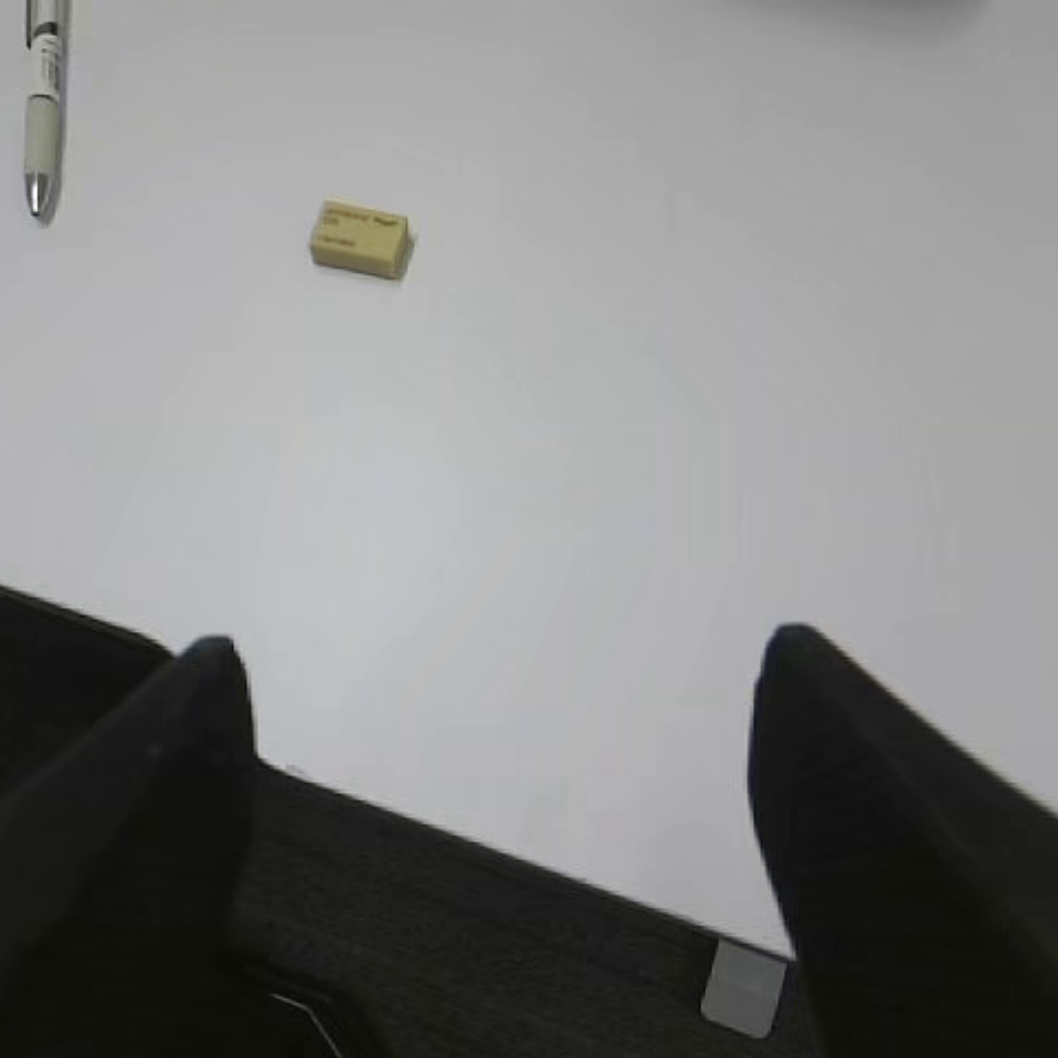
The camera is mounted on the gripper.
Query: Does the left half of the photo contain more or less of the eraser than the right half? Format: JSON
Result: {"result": "more"}
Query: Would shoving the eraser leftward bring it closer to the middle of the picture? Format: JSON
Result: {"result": "no"}
